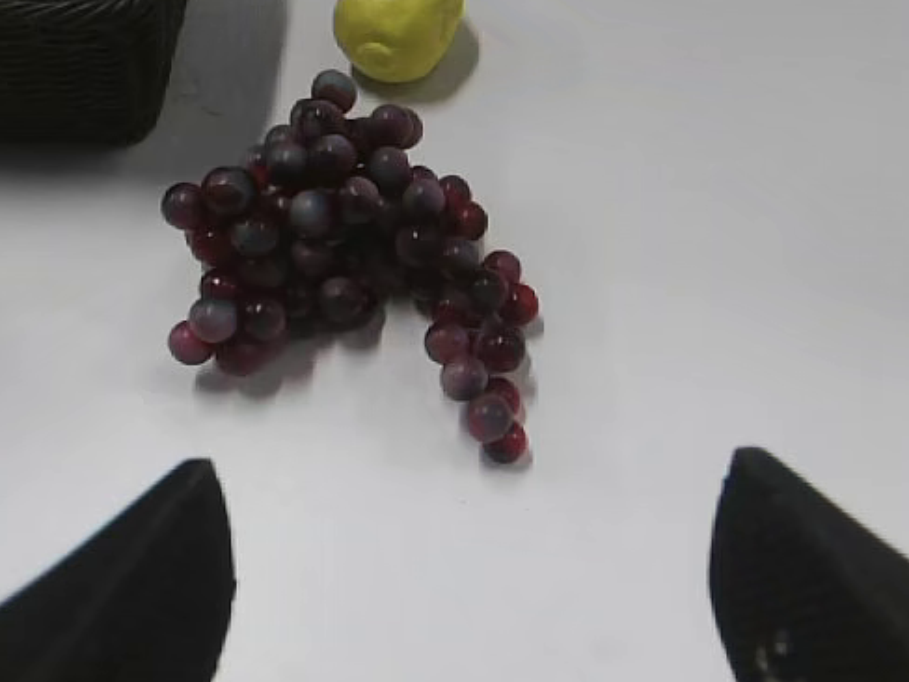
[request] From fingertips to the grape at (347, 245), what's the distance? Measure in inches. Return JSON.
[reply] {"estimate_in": 11.8}
